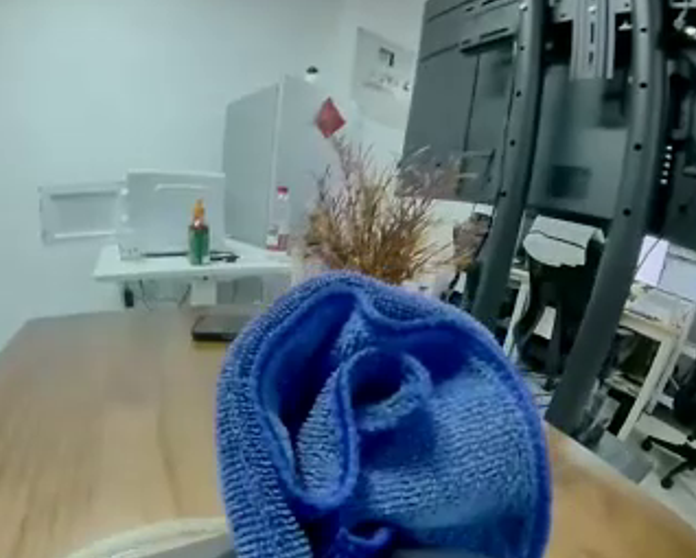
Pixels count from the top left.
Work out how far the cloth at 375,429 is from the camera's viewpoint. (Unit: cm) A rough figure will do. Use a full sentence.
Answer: The distance between the lens and the cloth at 375,429 is 8 centimetres.
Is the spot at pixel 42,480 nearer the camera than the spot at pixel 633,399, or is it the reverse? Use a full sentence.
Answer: Between the spot at pixel 633,399 and the spot at pixel 42,480, the nearer to the camera turns out to be the spot at pixel 42,480.
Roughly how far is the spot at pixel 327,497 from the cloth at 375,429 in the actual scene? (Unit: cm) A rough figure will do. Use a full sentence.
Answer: Going straight from the spot at pixel 327,497 to the cloth at 375,429 covers 2 centimetres.
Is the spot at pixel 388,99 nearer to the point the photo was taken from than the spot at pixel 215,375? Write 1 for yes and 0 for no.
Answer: 0
